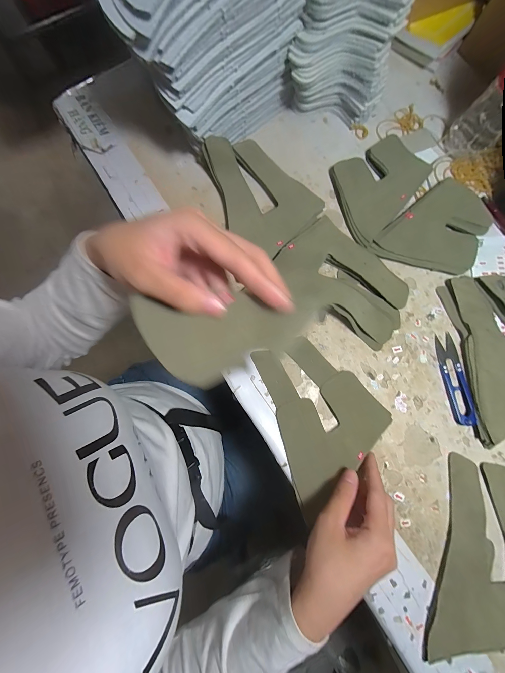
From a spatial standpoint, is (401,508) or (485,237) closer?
(401,508)

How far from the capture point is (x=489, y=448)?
29.2 centimetres

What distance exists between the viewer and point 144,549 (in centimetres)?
17.8

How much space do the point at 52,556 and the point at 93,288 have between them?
183mm

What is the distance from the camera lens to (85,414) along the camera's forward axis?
195 mm

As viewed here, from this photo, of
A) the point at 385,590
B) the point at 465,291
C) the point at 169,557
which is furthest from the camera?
the point at 465,291

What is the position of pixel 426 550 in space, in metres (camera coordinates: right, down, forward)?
(0.180, 0.222, 0.272)

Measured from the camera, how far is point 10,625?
0.120 m

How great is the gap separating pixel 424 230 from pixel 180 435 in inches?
16.04

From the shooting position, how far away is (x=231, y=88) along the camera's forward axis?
0.972 ft

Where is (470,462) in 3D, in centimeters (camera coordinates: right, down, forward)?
(23.5, 13.7, 28.6)

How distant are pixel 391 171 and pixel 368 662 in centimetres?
80.8

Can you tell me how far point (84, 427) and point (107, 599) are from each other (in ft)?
0.334

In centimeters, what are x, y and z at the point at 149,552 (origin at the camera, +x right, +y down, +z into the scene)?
(-7.0, 14.8, 17.9)

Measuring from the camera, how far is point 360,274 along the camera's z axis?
323 mm

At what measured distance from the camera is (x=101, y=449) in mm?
192

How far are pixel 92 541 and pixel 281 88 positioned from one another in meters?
0.511

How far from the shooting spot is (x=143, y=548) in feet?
0.584

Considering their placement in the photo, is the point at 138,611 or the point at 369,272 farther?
the point at 369,272

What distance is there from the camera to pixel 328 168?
37.1 cm

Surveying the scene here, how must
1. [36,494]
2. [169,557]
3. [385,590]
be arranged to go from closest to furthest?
[36,494]
[169,557]
[385,590]

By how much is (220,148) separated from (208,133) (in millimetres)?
20

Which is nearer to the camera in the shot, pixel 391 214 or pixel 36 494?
pixel 36 494
